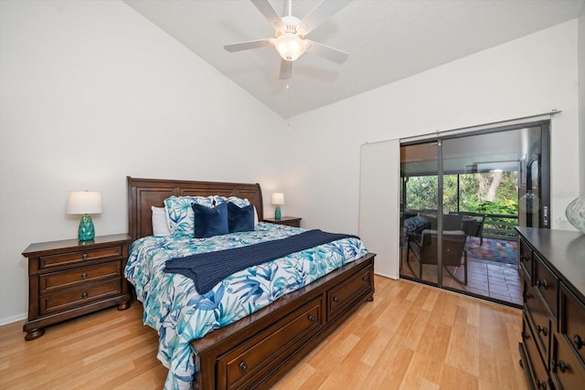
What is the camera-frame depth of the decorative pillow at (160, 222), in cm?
272.9
